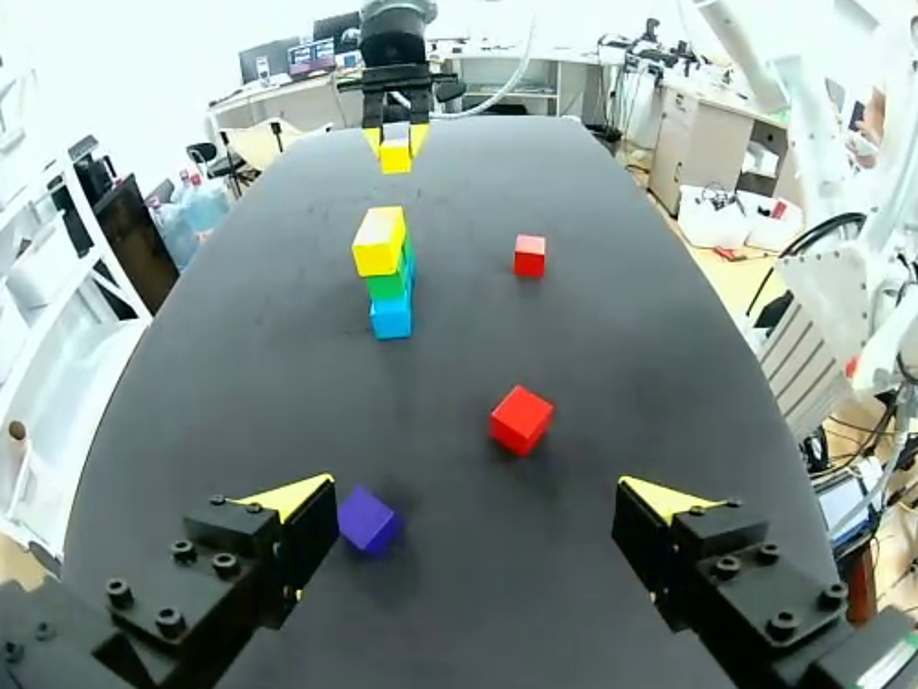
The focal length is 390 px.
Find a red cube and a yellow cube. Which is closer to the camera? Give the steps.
Red cube: pixel (523, 416), depth ≈ 25.0 cm
Yellow cube: pixel (380, 233), depth ≈ 29.3 cm
Comparison: 25.0 < 29.3
Answer: red cube
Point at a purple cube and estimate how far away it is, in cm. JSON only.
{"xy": [369, 524], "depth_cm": 20.2}
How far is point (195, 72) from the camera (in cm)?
176.6
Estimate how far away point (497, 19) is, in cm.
205.3
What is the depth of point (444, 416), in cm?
28.3
